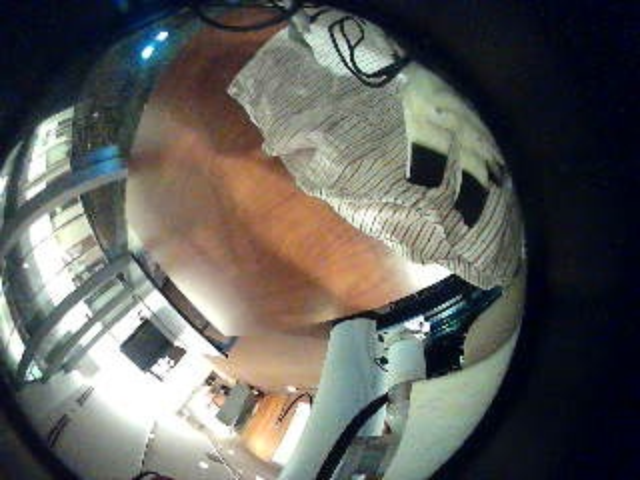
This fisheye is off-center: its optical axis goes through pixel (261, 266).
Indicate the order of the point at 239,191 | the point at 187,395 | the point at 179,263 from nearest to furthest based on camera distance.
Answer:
1. the point at 239,191
2. the point at 179,263
3. the point at 187,395

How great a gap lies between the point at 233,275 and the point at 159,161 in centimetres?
29.8

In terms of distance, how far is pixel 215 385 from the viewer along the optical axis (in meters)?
6.063

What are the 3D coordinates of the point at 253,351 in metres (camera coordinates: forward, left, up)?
(2.243, 0.127, -1.392)

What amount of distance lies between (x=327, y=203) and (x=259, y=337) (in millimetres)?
2005

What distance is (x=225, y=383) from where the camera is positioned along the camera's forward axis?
19.545 ft

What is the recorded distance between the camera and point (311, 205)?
17.5cm

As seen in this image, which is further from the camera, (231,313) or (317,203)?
(231,313)

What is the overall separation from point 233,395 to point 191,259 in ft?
19.927

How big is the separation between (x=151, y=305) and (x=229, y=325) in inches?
34.25

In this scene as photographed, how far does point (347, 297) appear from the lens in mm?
220

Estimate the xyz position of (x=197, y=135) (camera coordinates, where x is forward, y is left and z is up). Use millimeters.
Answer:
(176, 102, 209)

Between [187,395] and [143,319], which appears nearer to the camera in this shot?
[143,319]

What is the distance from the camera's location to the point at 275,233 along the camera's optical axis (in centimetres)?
21.8

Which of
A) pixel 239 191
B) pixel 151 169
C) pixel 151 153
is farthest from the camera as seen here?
pixel 151 169

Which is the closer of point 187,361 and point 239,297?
point 239,297

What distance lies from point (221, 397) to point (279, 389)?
4.901 meters

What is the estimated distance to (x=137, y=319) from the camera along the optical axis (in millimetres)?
3380

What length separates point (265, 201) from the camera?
0.651 feet

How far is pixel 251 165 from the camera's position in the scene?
177mm

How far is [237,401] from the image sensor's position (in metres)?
3.985

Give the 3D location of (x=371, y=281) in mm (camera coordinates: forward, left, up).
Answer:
(188, -161, -22)

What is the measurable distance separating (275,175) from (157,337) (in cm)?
528.4
